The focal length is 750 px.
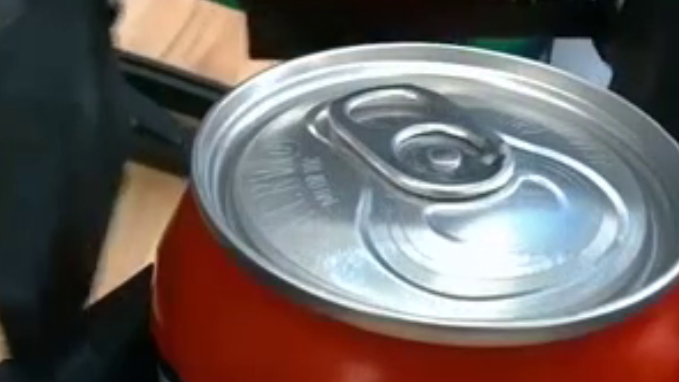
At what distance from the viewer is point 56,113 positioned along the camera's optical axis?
0.081 m

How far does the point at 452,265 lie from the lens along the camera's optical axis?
0.068m

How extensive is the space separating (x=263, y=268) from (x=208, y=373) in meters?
0.013

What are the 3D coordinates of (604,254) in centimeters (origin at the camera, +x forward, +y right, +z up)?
(7.0, 2.5, -0.6)

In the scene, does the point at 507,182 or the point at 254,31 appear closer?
the point at 507,182

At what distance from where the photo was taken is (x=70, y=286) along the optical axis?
7.5 cm

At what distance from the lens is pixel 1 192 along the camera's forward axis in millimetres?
75

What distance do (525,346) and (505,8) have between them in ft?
0.291

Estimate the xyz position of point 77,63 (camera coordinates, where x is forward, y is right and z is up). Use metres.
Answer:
(0.086, -0.030, 0.015)

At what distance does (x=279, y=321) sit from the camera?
68mm

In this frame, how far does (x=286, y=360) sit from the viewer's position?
2.64 inches

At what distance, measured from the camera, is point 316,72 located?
0.297ft

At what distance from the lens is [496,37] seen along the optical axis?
14.4 centimetres

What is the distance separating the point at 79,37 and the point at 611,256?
6.4cm

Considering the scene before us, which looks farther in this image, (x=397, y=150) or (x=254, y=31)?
(x=254, y=31)

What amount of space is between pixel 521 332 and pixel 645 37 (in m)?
0.079

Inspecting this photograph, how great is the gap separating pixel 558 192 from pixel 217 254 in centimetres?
3.5

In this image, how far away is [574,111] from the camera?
0.292 ft

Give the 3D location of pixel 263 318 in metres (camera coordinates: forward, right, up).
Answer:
(0.068, -0.007, -0.012)
